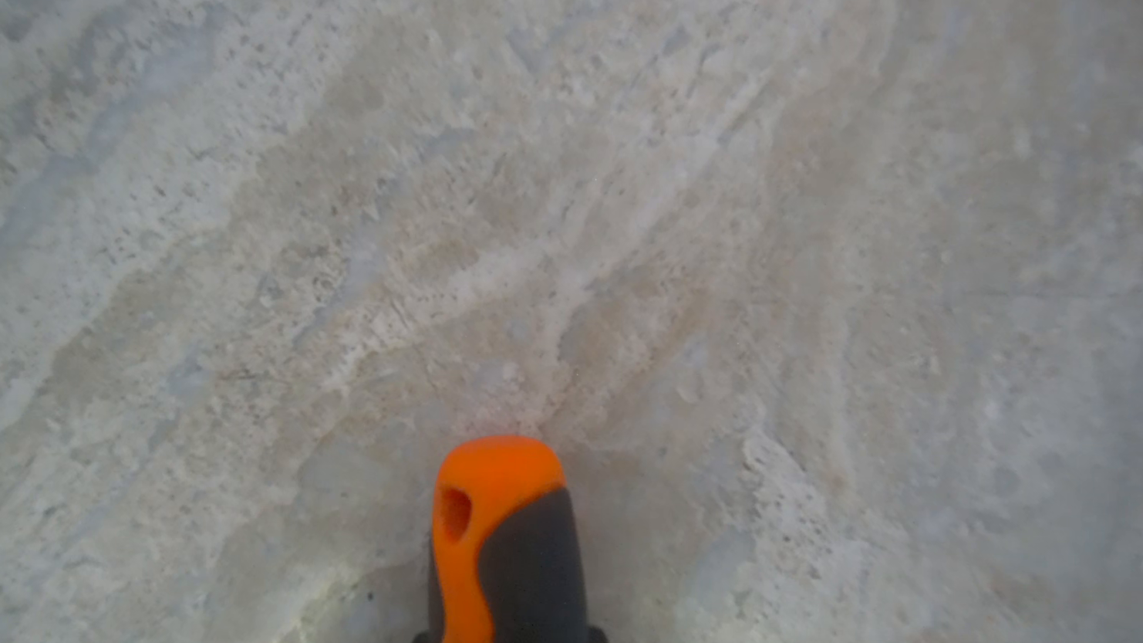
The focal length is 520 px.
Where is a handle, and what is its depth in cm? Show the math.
Pixel: (507, 607)
Opposite edges: (429, 624), (586, 624)
Size in the image = 586 - 429 = 157 px
Real size ≈ 2.4 cm
Depth = focal length * real size / size in the image = 520 * 2.4 / 157 = 7.9 cm
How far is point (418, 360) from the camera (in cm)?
9.9
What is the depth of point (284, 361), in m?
0.098
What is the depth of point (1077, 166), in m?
0.100
